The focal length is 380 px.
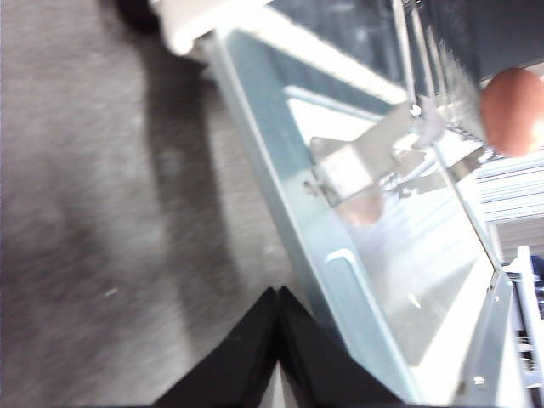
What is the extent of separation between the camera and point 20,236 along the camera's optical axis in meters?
0.106

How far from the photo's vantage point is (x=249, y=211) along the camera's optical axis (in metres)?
0.193

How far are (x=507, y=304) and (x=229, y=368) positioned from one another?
0.372m

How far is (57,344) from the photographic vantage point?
10.9 centimetres

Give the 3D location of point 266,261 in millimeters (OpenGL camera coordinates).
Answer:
(-6, -29, -197)

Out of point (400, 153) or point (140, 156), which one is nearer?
point (140, 156)

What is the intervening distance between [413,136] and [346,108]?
1.57 inches

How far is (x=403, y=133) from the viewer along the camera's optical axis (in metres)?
0.170

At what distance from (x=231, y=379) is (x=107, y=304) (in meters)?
0.067

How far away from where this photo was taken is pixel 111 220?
5.11 inches

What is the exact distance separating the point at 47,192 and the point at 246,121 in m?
0.064

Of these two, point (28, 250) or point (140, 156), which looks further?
point (140, 156)

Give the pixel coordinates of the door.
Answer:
(399, 280)

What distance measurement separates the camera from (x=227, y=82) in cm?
13.0

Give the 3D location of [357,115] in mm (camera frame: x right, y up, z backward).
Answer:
(43, 49, -211)

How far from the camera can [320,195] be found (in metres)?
0.145

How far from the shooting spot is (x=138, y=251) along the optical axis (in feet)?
0.447

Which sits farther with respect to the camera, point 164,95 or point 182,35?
point 164,95
